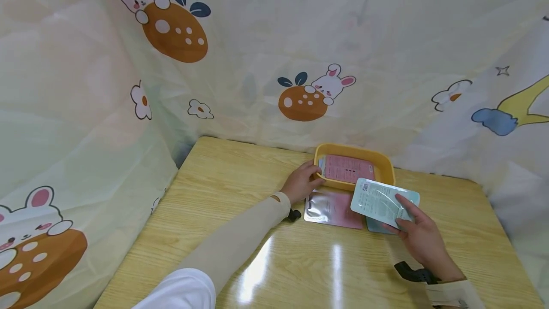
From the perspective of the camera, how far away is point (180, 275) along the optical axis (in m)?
0.318

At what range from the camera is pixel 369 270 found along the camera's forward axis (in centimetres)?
49.6

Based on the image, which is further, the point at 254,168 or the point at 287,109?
the point at 254,168

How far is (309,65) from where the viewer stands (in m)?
0.447

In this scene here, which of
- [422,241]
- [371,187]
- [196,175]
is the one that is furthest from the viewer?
[196,175]

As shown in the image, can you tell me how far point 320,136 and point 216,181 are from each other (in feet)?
1.207

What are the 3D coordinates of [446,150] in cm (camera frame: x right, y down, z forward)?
(51.7, -1.3, 59.6)

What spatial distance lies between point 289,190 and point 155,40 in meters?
0.505

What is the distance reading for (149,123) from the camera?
43.7 cm

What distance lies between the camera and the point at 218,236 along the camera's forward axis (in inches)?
16.23

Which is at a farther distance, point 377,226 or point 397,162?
point 397,162

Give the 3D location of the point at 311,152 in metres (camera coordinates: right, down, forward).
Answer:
(0.141, -0.006, 0.736)

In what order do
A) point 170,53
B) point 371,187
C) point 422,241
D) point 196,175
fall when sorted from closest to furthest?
point 422,241 → point 170,53 → point 371,187 → point 196,175

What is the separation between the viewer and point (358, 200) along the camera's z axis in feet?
1.712

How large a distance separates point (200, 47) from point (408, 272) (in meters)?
0.708

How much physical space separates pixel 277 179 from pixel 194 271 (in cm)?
37.4

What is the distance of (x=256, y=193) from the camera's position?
618mm

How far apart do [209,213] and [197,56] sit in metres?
0.453

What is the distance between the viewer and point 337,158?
27.59 inches

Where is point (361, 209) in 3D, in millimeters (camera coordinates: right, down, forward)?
(223, 155, 508)

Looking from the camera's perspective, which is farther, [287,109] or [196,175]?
[196,175]

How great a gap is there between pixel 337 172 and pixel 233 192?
344 mm

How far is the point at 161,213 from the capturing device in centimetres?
56.6
